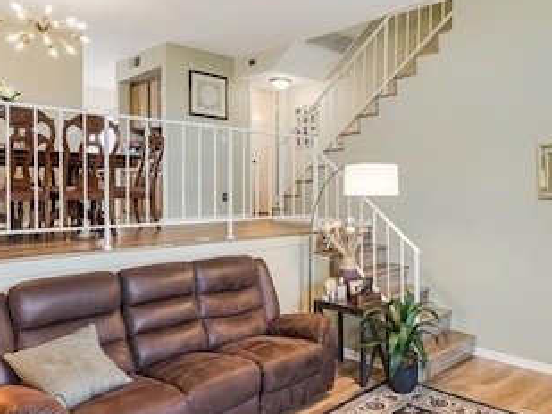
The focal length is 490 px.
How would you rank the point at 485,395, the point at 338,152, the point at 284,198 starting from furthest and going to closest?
the point at 284,198, the point at 338,152, the point at 485,395

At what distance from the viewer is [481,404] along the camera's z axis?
11.5 feet

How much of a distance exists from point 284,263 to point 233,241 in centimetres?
62

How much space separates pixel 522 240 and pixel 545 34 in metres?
1.83

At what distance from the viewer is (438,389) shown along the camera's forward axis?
3.83 m

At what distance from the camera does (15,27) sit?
20.8ft

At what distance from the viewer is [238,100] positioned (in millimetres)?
7840

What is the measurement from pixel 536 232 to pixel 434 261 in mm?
1087

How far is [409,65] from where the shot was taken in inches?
201

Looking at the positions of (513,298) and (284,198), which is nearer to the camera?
(513,298)

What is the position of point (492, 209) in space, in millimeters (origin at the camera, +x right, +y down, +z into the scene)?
(2062, 24, 4422)

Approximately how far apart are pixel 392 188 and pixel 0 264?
272 cm

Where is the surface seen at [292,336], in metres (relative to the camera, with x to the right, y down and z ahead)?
(0.14, 0.98, 3.74)

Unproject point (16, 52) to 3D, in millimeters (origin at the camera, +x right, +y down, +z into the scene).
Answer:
(-3054, -1866, 6324)

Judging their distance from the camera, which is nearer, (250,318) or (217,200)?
(250,318)

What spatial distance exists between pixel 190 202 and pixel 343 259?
3.54 meters

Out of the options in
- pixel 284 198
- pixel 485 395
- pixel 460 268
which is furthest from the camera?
pixel 284 198

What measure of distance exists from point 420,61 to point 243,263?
2824mm

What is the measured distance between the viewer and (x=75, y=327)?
3133mm

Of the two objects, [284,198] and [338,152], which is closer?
[338,152]

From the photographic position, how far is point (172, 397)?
2.78 meters

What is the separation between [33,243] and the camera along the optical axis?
4.11 m

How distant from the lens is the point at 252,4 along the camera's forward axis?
548cm
